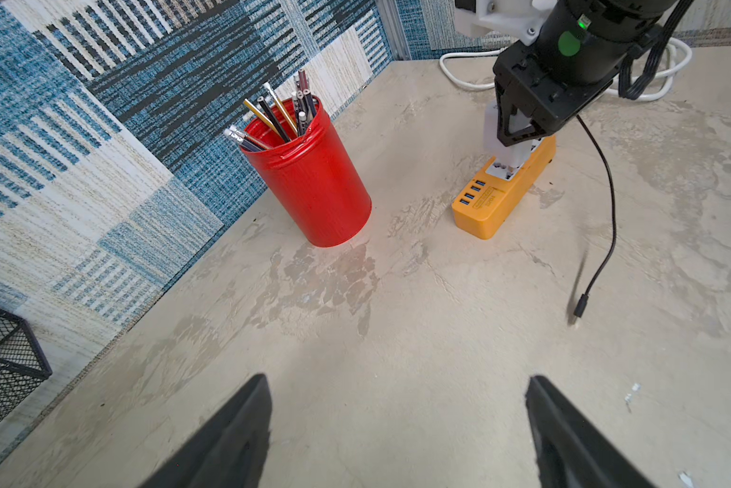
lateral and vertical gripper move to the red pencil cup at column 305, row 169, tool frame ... left 11 cm and down 3 cm
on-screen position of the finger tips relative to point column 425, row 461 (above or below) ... above
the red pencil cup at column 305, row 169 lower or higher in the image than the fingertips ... higher
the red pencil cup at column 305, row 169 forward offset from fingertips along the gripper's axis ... 27 cm
